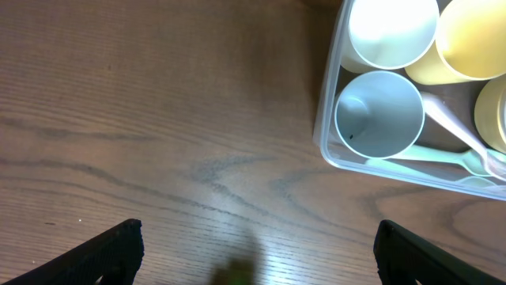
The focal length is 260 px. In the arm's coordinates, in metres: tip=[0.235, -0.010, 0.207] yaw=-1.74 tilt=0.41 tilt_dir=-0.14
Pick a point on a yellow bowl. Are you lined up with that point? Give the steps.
Yellow bowl: pixel (489, 108)
Where the gripper would land: (256, 162)
Error right in the image: about 0.248 m
Error up in the image: about 0.064 m
Image right, in the arm's axes = (cos(yaw), sin(yaw)) = (cos(-1.74), sin(-1.74)) = (-0.168, -0.986)
Image up, in the arm's axes = (-sin(yaw), cos(yaw)) = (0.986, -0.168)
Move = error right * image right + error up * image up = 0.248 * (-0.168, -0.986) + 0.064 * (0.986, -0.168) = (0.021, -0.255) m
New position = tip + move = (0.235, -0.010) + (0.021, -0.255) = (0.256, -0.265) m
Length of the move = sqrt(0.021^2 + (-0.255)^2) = 0.256 m
Lined up (within 0.02 m)? 0.256 >= 0.02, so no
